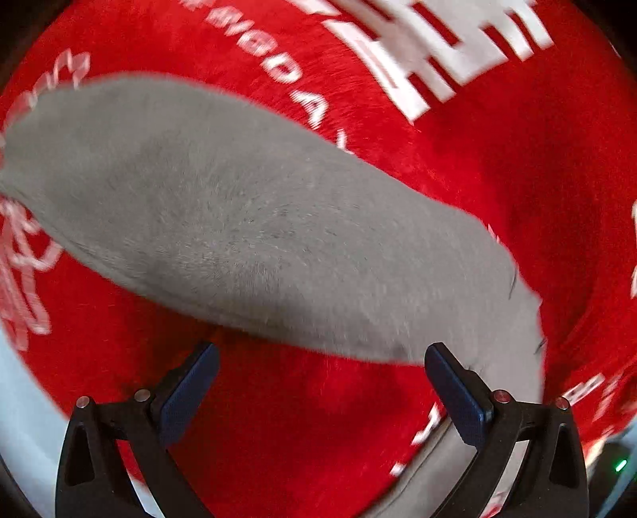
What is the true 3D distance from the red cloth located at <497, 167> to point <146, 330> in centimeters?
35.5

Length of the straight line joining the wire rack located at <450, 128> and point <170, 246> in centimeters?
not in view

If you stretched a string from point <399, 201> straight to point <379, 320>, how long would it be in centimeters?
8.6

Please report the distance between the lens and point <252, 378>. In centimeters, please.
10.3

